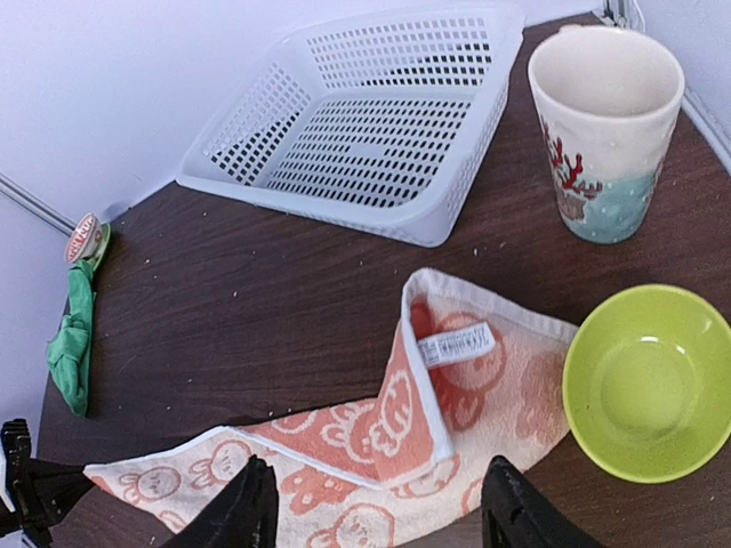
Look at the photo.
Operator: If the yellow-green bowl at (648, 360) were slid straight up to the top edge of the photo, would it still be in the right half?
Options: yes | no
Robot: yes
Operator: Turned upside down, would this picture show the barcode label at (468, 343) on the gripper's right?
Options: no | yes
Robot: no
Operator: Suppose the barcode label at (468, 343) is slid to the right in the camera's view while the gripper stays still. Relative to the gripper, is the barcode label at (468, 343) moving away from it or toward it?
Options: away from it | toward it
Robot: away from it
